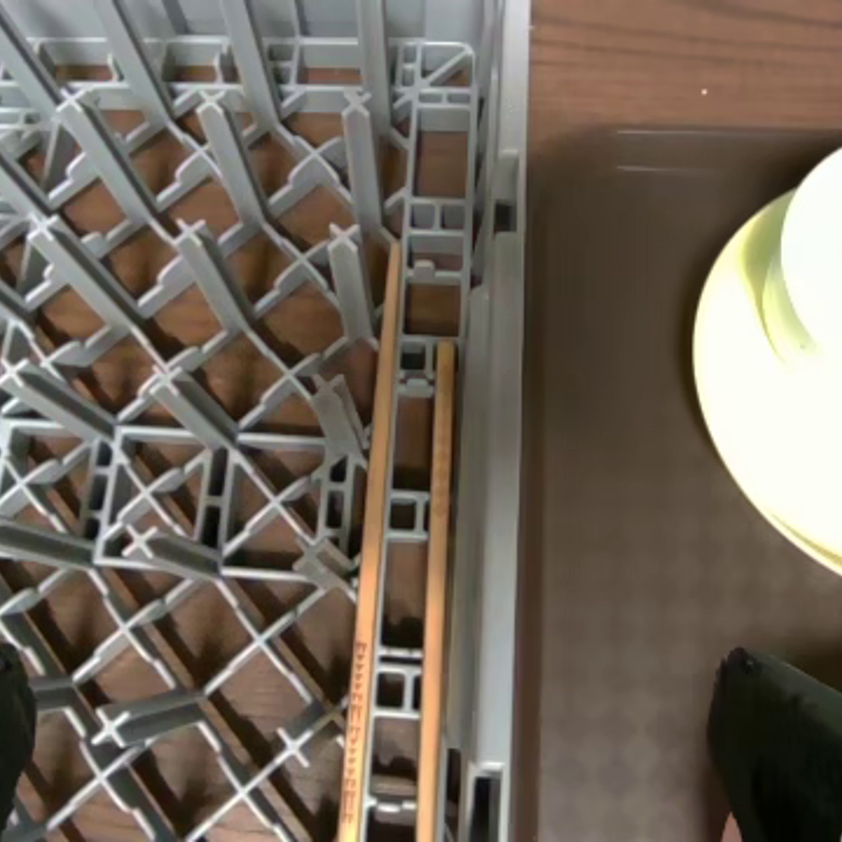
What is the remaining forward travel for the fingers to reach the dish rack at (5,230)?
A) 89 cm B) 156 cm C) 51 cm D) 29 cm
D)
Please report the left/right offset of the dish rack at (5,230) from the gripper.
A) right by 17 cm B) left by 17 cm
B)
